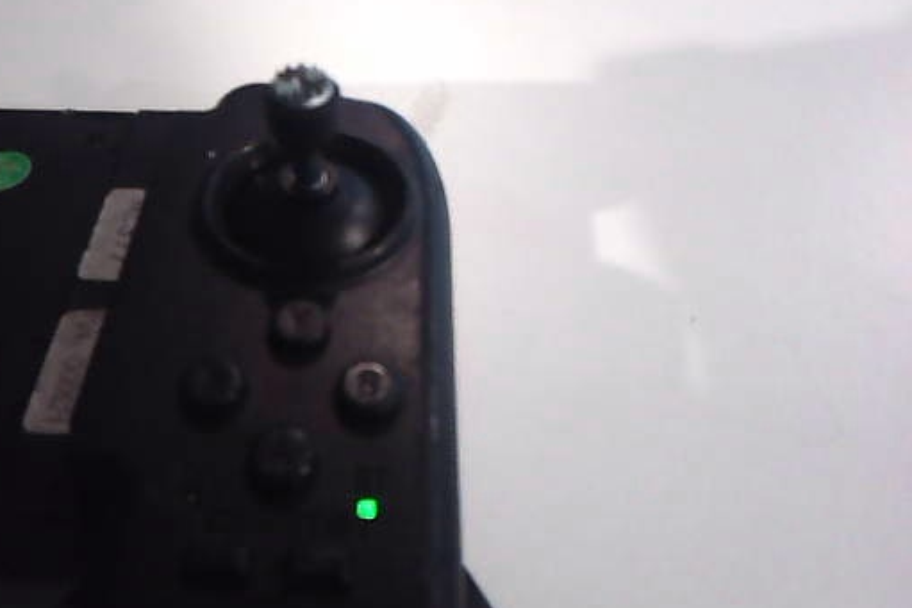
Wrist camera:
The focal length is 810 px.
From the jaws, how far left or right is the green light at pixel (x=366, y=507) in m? right: 0.010 m
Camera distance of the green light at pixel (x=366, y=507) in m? 0.085 m
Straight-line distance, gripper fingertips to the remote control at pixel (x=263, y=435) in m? 0.019 m
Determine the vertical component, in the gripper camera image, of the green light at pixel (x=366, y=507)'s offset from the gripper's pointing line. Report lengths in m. up: 0.015 m
